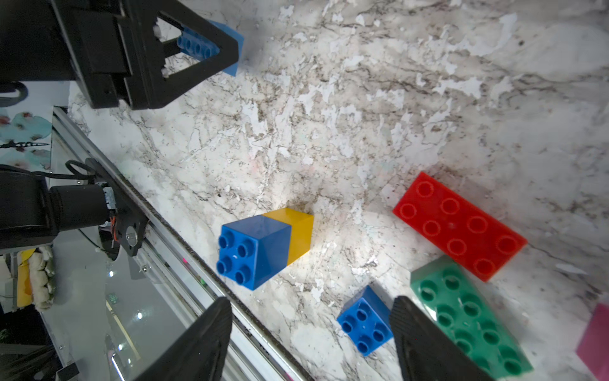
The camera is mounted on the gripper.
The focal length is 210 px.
What is the remaining forward travel for the fingers to reach the blue block seen at 254,238 (cm)? A rough figure will do. Answer: 4 cm
Exercise: find the lateral displacement from the fingertips to the lego seen at 468,234. (in cm) A rough figure will do. Answer: right by 10 cm
How far off is the lego seen at 468,234 from whoever took this picture (cm)? A rough figure will do. Answer: 13 cm
